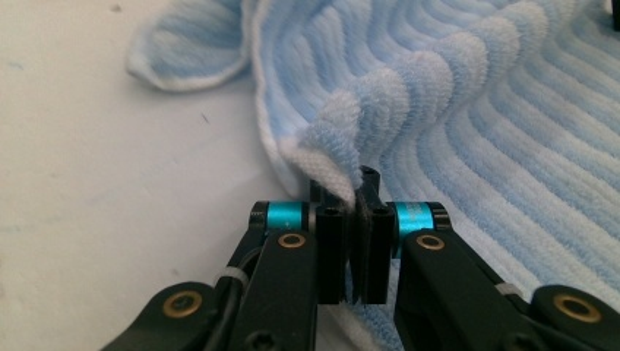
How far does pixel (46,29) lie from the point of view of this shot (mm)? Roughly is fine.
165
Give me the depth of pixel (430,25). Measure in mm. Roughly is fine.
185
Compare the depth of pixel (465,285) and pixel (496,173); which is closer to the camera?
pixel (465,285)
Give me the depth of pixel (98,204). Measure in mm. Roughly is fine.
115
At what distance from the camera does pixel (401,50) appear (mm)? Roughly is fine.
172
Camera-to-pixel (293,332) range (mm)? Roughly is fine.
49
